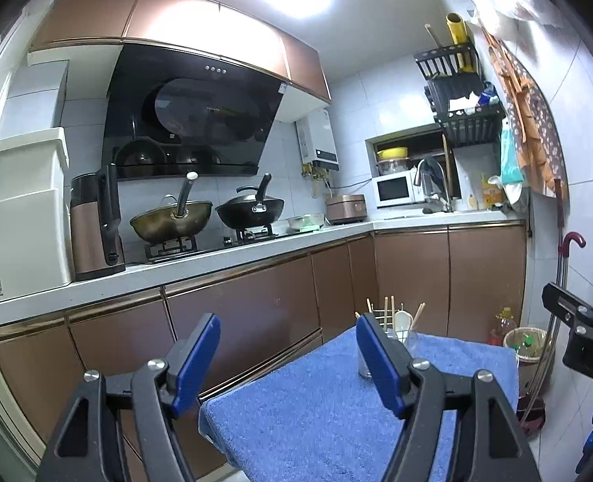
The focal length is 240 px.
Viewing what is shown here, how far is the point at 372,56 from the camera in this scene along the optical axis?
1.52 meters

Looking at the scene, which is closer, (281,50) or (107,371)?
(107,371)

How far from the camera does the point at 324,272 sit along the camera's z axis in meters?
0.98

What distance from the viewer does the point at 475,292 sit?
3.218 ft

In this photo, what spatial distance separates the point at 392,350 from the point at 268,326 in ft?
2.31

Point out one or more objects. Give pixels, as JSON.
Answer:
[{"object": "holder", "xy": [407, 341]}, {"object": "waste bin", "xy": [528, 341]}]

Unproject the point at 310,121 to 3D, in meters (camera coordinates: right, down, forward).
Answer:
(0.115, -0.919, 1.699)

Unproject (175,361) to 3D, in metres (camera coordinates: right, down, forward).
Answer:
(-0.047, 0.046, 0.076)

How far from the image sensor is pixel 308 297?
892 mm

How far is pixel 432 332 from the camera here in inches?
45.97

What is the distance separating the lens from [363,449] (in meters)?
0.28

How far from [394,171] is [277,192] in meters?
0.95

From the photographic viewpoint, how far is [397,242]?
127.2cm

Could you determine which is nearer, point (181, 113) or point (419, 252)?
point (181, 113)

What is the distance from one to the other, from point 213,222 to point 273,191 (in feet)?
1.67

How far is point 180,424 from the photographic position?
18.34 inches

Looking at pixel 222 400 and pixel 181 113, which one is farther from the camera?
pixel 181 113

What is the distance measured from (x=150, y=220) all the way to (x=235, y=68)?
2.586 ft
